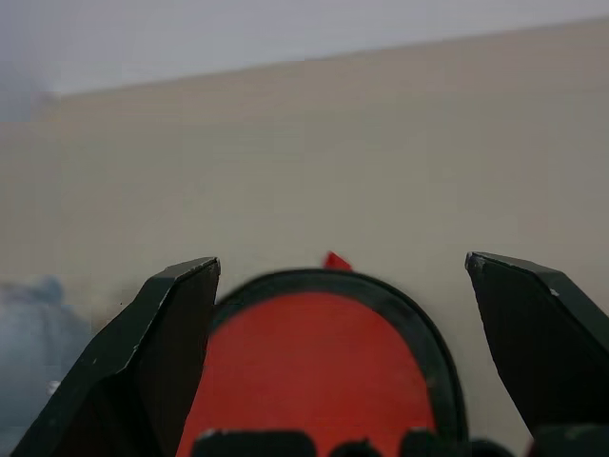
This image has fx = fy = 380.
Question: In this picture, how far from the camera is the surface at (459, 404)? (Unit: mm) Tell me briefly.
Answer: Looks like 180 mm.

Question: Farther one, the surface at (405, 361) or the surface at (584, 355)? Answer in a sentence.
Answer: I'd go with the surface at (405, 361).

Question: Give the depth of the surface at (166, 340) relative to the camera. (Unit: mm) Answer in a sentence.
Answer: The surface at (166, 340) sits about 69 mm away.

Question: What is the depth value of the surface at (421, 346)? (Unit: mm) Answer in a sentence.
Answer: Its depth is about 207 mm.

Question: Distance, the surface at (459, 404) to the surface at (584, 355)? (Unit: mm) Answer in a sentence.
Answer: I get 138 mm.

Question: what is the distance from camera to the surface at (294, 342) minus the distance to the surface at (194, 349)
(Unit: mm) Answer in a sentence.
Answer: I'd say 144 mm.

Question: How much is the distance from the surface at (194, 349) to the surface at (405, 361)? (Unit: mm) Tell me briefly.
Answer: approx 152 mm

